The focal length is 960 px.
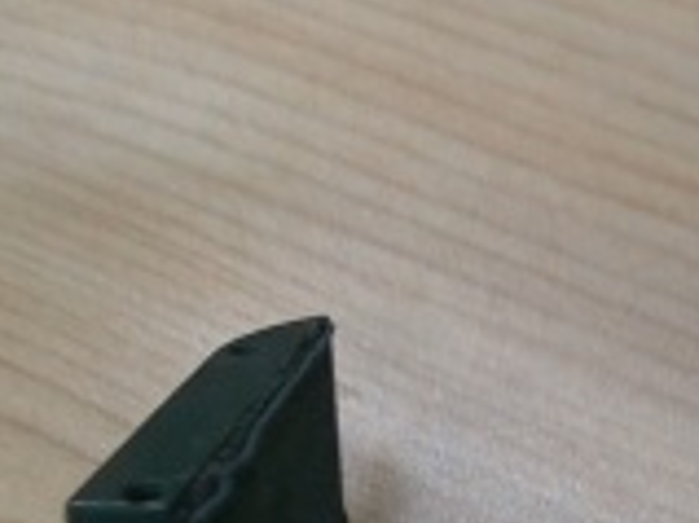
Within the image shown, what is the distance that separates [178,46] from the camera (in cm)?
15.4

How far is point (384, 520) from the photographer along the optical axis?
110 millimetres

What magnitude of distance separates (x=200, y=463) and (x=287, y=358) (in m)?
0.02

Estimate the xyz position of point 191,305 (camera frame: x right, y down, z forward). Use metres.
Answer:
(-0.019, 0.006, 0.130)

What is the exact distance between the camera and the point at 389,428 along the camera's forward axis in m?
0.12

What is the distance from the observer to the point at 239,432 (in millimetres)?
75

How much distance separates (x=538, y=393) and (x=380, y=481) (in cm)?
2.1

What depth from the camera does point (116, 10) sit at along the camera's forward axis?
0.16m

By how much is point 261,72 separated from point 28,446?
61 millimetres

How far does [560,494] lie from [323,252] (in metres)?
0.04

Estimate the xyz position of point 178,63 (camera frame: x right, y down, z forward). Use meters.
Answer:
(-0.024, -0.029, 0.153)

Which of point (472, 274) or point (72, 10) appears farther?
point (72, 10)

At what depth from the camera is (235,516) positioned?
0.07 m

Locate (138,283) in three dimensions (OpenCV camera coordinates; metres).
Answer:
(-0.026, 0.003, 0.134)

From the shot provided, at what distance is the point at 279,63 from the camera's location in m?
0.15

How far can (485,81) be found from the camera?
0.460 ft

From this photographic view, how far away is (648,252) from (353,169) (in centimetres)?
4.2

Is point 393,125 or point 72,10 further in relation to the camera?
point 72,10

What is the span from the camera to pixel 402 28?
14.8 centimetres

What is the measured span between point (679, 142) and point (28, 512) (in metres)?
0.09
